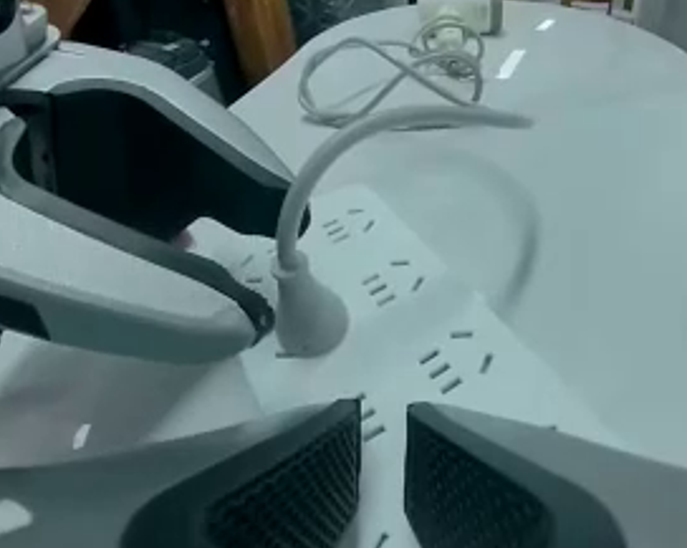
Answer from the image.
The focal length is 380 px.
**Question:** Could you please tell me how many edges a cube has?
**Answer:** A cube has twelve edges.

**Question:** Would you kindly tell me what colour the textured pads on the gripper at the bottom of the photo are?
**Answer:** The textured pads on that gripper are black.

**Question:** Hey, which is nearer the camera, the spot at (x=460, y=175) or the flat white power strip at (x=415, y=271)? Use a full sentence.
**Answer:** Comparing the spot at (x=460, y=175) and the flat white power strip at (x=415, y=271), the smaller distance from the camera belongs to the flat white power strip at (x=415, y=271).

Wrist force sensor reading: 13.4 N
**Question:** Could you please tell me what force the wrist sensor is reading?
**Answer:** The wrist force sensor is reading 13.4 N.

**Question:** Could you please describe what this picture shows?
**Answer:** A robot gripper is positioned around a white plug on a power strip on a pale, glossy table, with another gripper's jaws in the foreground and a coiled cable behind.

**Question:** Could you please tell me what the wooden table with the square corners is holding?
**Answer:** The table actually has a smooth, pale surface with a rounded edge rather than being wooden with square corners, and it holds a power strip and some cables.

